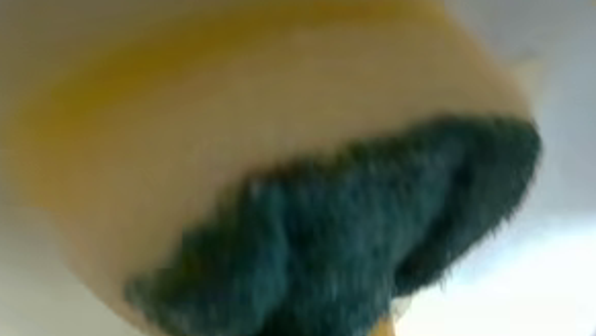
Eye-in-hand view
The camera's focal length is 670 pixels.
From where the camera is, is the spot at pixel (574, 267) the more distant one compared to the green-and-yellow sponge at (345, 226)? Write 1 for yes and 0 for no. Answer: 1
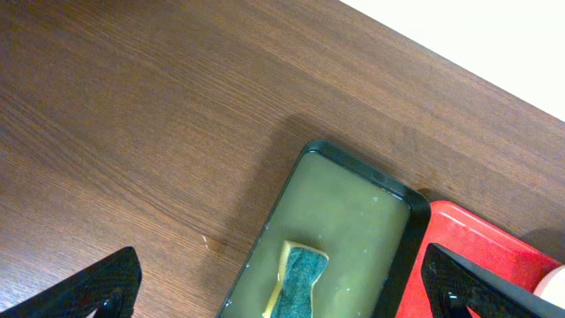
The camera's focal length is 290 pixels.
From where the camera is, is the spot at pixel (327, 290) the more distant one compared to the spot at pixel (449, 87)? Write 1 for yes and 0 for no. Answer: 0
